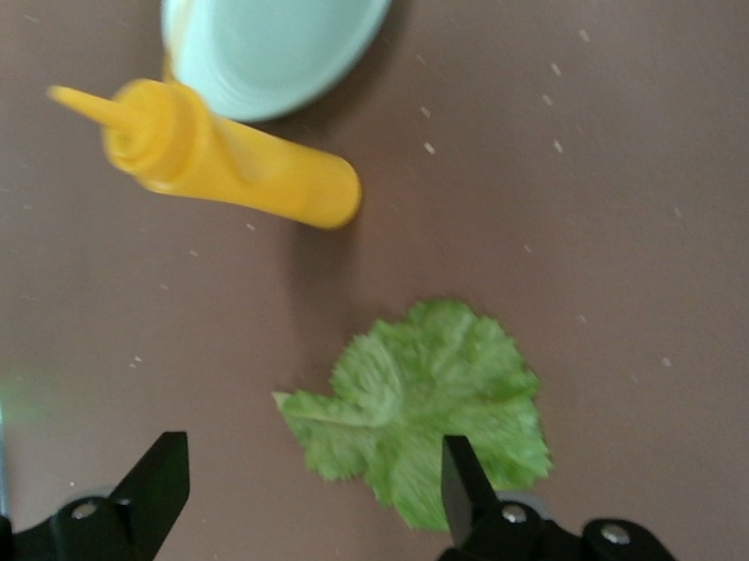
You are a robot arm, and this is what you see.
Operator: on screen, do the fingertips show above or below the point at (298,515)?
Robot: above
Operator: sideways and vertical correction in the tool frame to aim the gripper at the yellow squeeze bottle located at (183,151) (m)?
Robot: 0.057 left; 0.104 up
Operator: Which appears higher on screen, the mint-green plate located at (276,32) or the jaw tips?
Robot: the mint-green plate located at (276,32)
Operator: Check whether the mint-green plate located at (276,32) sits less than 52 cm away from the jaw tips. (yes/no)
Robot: yes
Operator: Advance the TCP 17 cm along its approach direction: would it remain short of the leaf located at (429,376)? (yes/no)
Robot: no
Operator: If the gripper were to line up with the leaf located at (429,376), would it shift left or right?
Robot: right
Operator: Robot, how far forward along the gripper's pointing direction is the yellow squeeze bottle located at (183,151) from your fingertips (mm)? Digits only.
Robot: 48
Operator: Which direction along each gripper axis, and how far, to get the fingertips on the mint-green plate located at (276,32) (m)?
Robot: 0.041 left; 0.207 up; 0.212 forward
